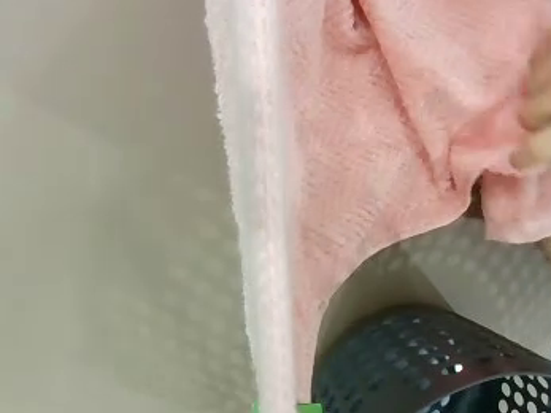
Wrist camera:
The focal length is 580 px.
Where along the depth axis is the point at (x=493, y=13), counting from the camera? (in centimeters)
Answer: 43.5cm
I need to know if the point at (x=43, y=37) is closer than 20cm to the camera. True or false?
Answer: false
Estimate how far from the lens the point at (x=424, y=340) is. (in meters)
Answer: 0.414m
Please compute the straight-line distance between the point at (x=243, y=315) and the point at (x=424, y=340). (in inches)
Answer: 6.5in
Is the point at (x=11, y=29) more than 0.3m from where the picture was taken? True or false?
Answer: true
